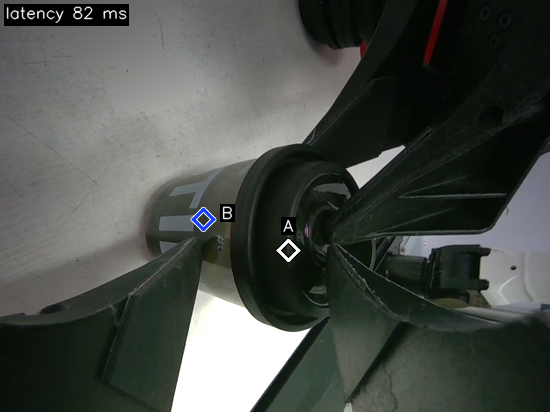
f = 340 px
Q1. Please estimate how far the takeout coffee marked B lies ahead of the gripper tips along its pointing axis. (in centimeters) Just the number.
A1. 1.2

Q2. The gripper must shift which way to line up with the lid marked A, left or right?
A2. right

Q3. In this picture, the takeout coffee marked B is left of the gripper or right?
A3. left

